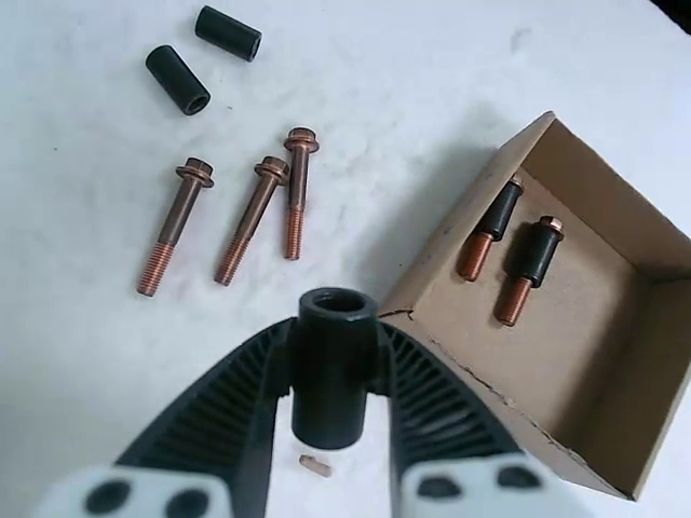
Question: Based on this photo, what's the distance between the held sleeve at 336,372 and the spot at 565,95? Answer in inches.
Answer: The 3D distance between the held sleeve at 336,372 and the spot at 565,95 comes to 12.2 in.

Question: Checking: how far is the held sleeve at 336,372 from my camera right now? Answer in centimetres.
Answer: Looking through the camera, the held sleeve at 336,372 is about 11.8 cm away.

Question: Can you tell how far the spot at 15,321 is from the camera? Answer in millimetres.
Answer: Along the camera's viewing axis, the spot at 15,321 is 233 mm out.

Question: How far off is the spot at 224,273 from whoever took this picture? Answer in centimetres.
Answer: The range from the camera to the spot at 224,273 is 25.6 cm.

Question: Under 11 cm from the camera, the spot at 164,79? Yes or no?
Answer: no

